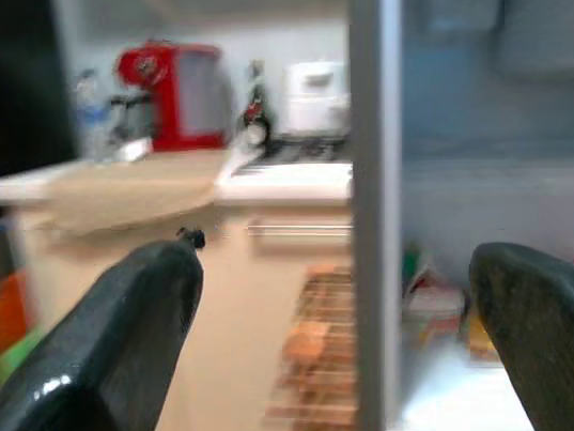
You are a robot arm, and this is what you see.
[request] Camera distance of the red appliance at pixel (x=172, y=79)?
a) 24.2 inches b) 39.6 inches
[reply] b
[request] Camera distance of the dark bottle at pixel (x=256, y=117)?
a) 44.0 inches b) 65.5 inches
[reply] a
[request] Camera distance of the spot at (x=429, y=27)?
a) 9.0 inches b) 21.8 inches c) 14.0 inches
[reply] b
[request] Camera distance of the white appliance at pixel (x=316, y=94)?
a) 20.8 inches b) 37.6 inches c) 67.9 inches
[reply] b
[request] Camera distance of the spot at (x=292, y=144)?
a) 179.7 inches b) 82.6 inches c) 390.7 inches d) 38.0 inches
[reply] d
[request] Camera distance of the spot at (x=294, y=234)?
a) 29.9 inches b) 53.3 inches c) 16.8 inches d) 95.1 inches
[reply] a
